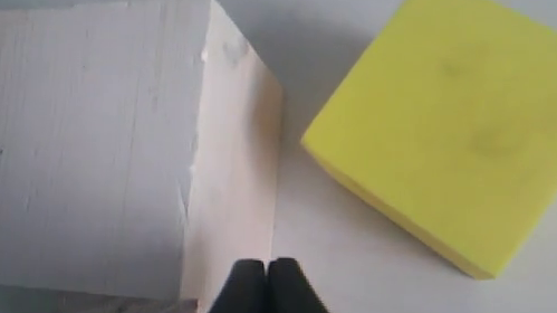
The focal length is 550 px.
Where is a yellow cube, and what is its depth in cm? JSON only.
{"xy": [466, 115], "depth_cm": 14.3}
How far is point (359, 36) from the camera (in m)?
0.22
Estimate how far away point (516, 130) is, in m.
0.14
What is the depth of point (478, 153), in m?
0.14
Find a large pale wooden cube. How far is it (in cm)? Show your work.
Location: (111, 171)
Edge pixels: (97, 292), (135, 2)
Size in the image = √((135 − 97)² + (292 − 2)²) = 292 px
Physical size ≈ 7.8 cm
Distance from the camera = focal length × physical size / size in the image = 550 × 7.8 / 292 = 14.7 cm
